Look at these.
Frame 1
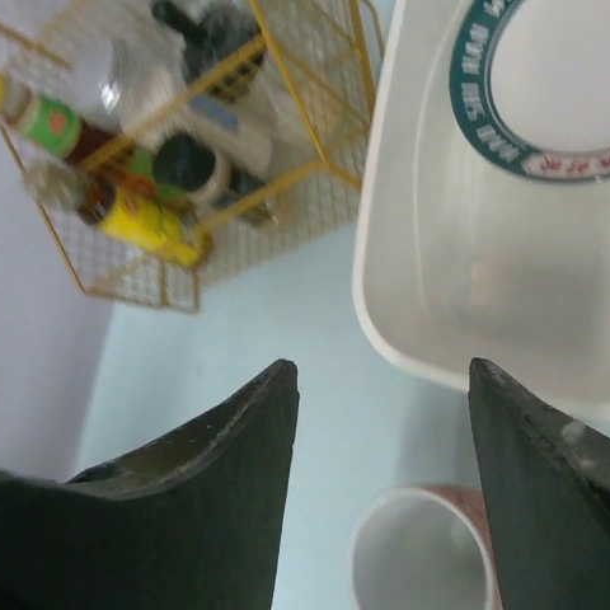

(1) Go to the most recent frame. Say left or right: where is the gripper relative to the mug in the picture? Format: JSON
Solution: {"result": "left"}
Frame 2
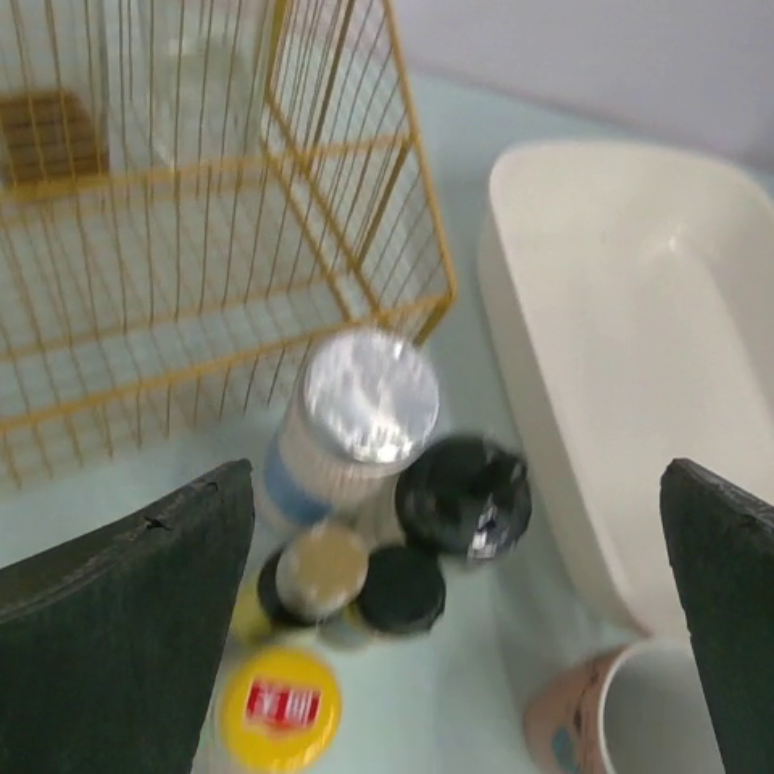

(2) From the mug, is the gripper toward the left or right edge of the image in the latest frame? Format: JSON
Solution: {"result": "left"}
